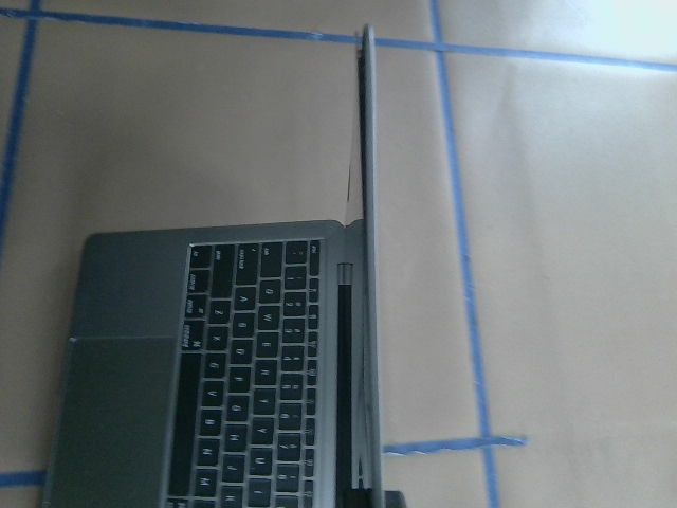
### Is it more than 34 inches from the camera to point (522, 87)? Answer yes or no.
No

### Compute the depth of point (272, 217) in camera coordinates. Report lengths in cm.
Approximately 43.8 centimetres.

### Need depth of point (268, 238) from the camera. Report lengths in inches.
Point (268, 238) sits about 13.5 inches away.

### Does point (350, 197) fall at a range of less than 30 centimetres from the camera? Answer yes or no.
No

